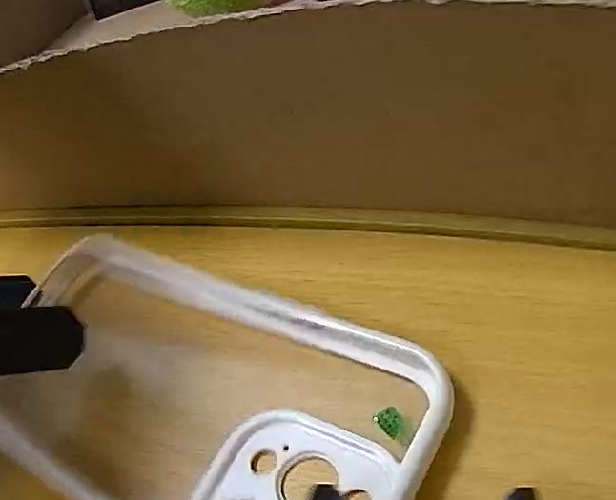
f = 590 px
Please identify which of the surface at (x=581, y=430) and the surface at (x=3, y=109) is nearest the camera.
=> The surface at (x=581, y=430)
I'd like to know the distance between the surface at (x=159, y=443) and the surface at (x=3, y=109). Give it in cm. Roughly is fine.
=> Approx. 12 centimetres
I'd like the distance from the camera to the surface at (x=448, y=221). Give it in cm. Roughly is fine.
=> Approx. 17 centimetres
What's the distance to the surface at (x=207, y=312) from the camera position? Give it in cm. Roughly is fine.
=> Approx. 18 centimetres
